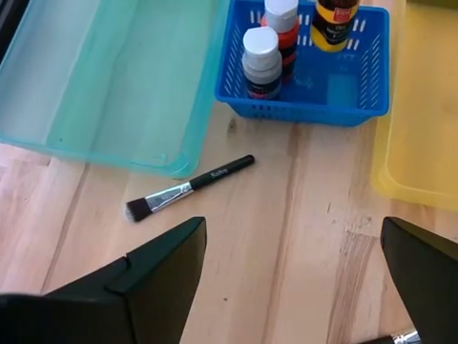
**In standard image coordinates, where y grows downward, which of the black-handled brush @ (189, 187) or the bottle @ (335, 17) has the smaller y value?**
the bottle

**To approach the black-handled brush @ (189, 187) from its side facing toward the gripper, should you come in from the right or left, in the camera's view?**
right

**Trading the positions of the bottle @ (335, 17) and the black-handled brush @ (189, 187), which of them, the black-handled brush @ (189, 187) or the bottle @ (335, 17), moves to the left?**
the bottle

